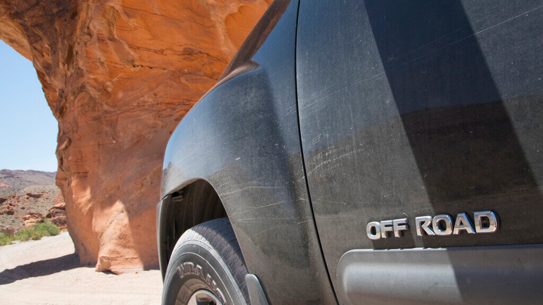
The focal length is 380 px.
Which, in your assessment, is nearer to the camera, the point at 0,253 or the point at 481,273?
the point at 481,273

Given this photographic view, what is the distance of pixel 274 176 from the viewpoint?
1168 millimetres

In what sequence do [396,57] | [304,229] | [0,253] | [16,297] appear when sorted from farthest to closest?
[0,253], [16,297], [304,229], [396,57]

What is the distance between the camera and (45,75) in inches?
433

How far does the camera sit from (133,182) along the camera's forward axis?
7738mm

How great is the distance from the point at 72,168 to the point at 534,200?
32.3 ft

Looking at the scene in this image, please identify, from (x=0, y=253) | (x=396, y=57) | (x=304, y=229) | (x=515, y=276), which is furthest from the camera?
(x=0, y=253)

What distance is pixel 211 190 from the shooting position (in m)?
2.02

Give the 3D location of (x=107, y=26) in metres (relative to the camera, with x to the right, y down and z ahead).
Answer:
(-3.29, -2.54, 7.74)

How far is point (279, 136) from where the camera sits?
1.18m

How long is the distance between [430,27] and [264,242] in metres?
0.77

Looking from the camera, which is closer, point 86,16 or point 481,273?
point 481,273

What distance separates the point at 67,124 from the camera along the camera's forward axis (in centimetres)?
961

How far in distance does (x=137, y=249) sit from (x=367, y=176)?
7.11 meters

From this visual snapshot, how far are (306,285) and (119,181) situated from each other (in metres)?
7.72

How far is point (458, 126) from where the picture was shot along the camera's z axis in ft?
2.63

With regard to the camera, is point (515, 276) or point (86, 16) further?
point (86, 16)

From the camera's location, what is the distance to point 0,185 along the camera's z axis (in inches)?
2345

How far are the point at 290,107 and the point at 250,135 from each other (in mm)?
190

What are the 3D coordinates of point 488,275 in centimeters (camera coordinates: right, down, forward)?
(42, 24, 75)

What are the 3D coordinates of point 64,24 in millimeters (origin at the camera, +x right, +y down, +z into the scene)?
(-4837, -3012, 9008)

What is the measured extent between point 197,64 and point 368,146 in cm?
744

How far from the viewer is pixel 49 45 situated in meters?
9.93
